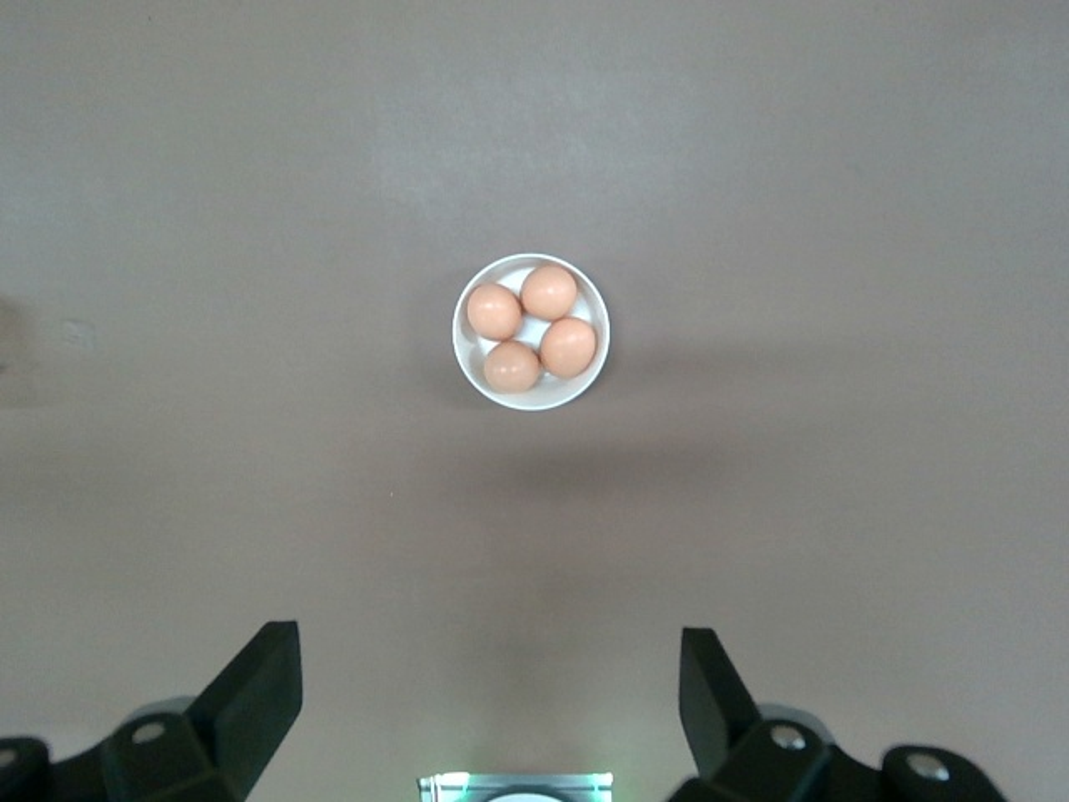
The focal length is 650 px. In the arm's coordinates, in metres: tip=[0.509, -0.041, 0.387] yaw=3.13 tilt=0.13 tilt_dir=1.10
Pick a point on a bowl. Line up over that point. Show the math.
Bowl: pixel (555, 391)
Where the gripper would land: (545, 374)
Offset right in the image ≈ 0.007 m
Offset up in the image ≈ -0.012 m
Image right, in the arm's axes = (cos(yaw), sin(yaw)) = (cos(3.13), sin(3.13)) = (-1.000, 0.012)
Image up, in the arm's axes = (-sin(yaw), cos(yaw)) = (-0.012, -1.000)
Move = offset right × image right + offset up × image up = 0.007 × (-1.000, 0.012) + (-0.012) × (-0.012, -1.000) = (-0.007, 0.012) m
Goal = tip + move = (0.509, -0.041) + (-0.007, 0.012) = (0.502, -0.029) m
Length of the move = √((-0.007)² + 0.012²) = 0.014 m
Lined up before the move (within 0.02 m)? 0.014 < 0.02, so yes
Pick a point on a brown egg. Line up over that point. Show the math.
Brown egg: pixel (570, 341)
Where the gripper would land: (545, 374)
Offset right in the image ≈ 0.019 m
Offset up in the image ≈ 0.030 m
Image right, in the arm's axes = (cos(yaw), sin(yaw)) = (cos(3.13), sin(3.13)) = (-1.000, 0.012)
Image up, in the arm's axes = (-sin(yaw), cos(yaw)) = (-0.012, -1.000)
Move = offset right × image right + offset up × image up = 0.019 × (-1.000, 0.012) + 0.030 × (-0.012, -1.000) = (-0.019, -0.030) m
Goal = tip + move = (0.509, -0.041) + (-0.019, -0.030) = (0.490, -0.071) m
Length of the move = √((-0.019)² + (-0.030)²) = 0.036 m
Lined up before the move (within 0.02 m)? 0.036 ≥ 0.02, so no
